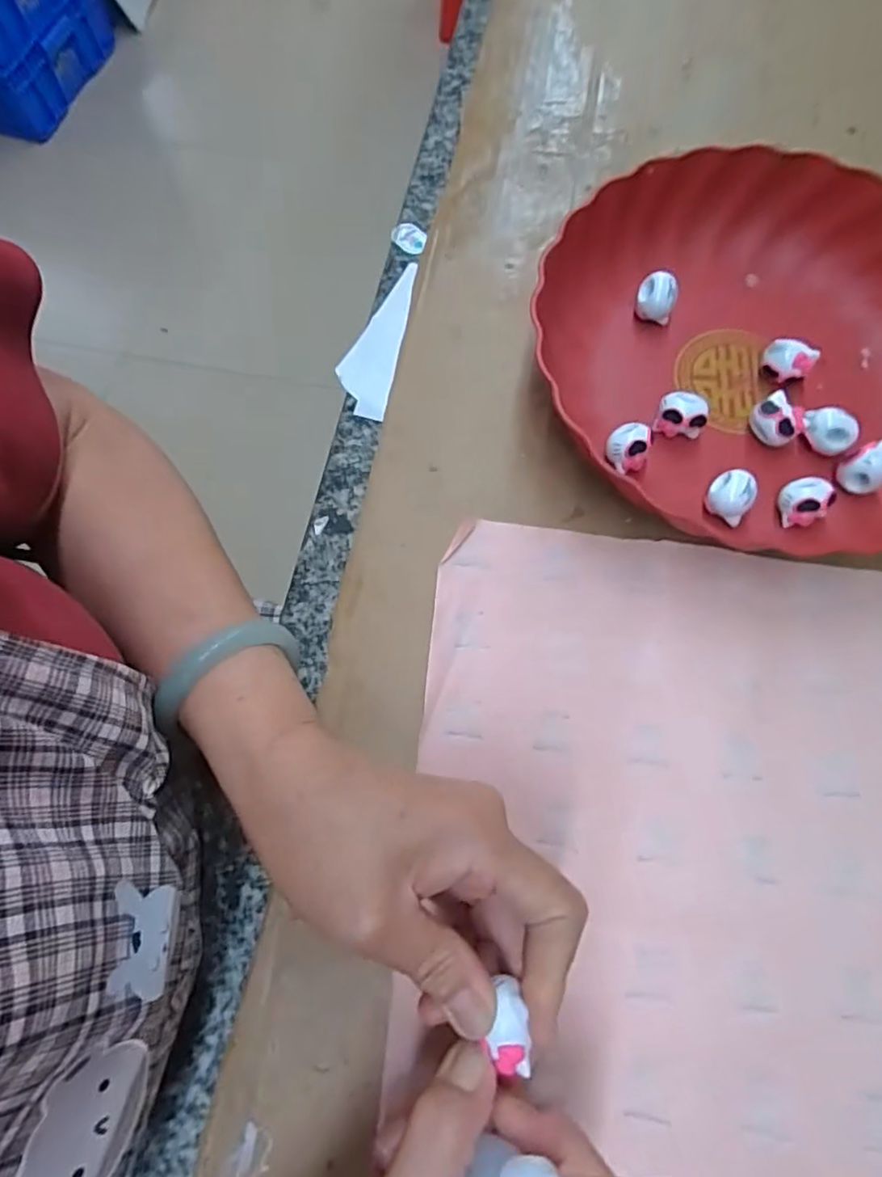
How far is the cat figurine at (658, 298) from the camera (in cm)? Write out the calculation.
Endpoints: (659, 270), (659, 326)
Real span ~ 3.2 cm
Span in the image = 326 - 270 = 56 px
Focal length ~ 600 px
Depth = focal length * real span / span in the image = 600 * 3.2 / 56 = 34.3 cm
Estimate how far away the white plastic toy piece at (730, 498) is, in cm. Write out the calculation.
Endpoints: (748, 471), (717, 519)
Real span ~ 3.0 cm
Span in the image = sqrt((748 - 717)**2 + (519 - 471)**2) = 57 px
Depth = focal length * real span / span in the image = 600 * 3.0 / 57 = 31.6 cm
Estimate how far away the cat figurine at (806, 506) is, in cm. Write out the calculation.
Endpoints: (776, 498), (835, 498)
Real span ~ 3.0 cm
Span in the image = 835 - 776 = 59 px
Depth = focal length * real span / span in the image = 600 * 3.0 / 59 = 30.5 cm
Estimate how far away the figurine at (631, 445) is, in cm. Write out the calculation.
Endpoints: (628, 422), (628, 474)
Real span ~ 2.8 cm
Span in the image = 474 - 422 = 52 px
Depth = focal length * real span / span in the image = 600 * 2.8 / 52 = 32.3 cm
